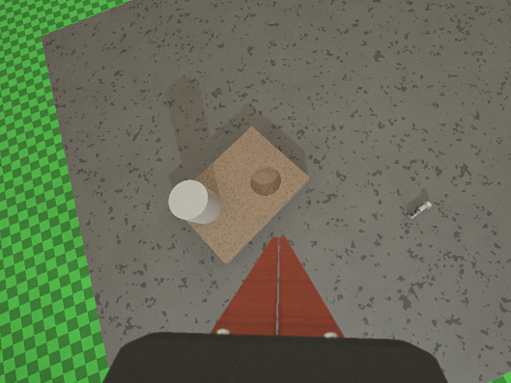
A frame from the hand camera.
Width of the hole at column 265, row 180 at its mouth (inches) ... 1.6 inches
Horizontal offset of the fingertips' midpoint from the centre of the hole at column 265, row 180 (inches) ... 3.3 inches
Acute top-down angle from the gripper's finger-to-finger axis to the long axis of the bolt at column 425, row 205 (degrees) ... 35 degrees
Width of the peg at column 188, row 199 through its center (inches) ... 1.7 inches
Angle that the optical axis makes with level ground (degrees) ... 74 degrees
